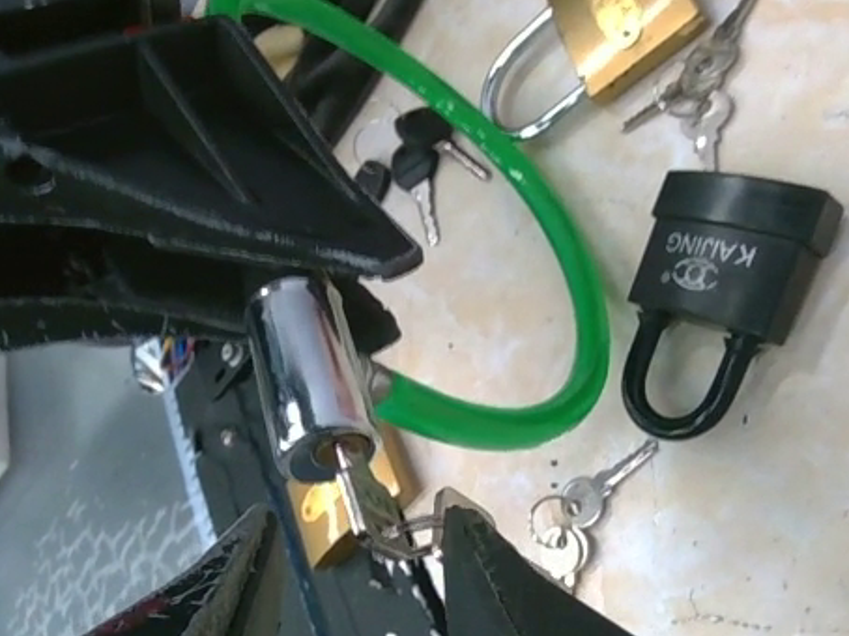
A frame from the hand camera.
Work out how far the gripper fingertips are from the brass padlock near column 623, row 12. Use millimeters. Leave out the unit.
265

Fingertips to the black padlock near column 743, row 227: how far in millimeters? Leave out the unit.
172

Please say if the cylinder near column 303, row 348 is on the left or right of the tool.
left

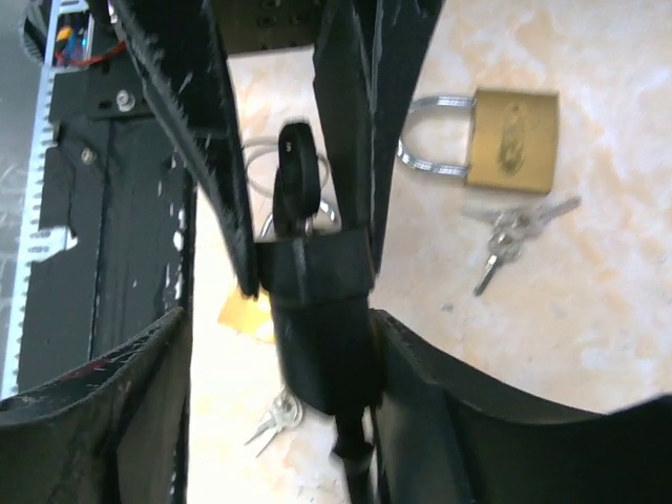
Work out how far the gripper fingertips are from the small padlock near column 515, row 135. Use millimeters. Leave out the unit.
217

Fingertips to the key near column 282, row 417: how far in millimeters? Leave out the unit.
153

